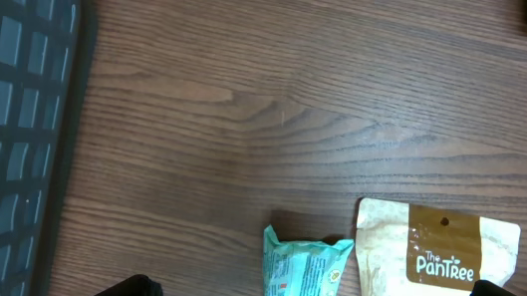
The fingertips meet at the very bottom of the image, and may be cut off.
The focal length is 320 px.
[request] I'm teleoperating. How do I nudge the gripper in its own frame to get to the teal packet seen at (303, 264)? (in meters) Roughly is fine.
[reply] left: 0.01 m, down: 0.11 m, forward: 0.14 m
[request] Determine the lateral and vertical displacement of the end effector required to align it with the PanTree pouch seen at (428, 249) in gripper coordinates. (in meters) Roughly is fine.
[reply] right: 0.10 m, down: 0.10 m
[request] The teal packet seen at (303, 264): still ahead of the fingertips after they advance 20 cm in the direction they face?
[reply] no
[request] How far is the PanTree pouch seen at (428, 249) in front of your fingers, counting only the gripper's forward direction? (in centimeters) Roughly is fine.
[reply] 15 cm
